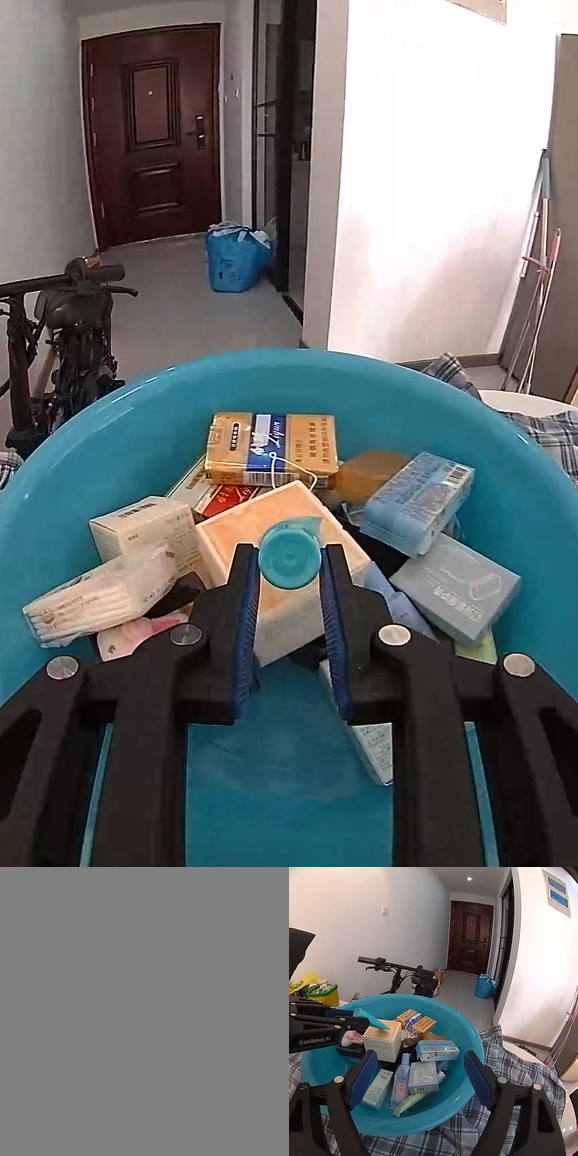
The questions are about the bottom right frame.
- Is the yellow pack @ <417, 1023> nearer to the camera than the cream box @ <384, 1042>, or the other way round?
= cream box
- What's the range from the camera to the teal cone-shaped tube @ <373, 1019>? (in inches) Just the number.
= 8.4
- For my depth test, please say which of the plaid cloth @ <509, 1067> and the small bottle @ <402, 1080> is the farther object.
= plaid cloth
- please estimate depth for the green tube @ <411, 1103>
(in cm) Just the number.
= 18.2
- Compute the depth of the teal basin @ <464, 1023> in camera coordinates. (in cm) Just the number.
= 28.1
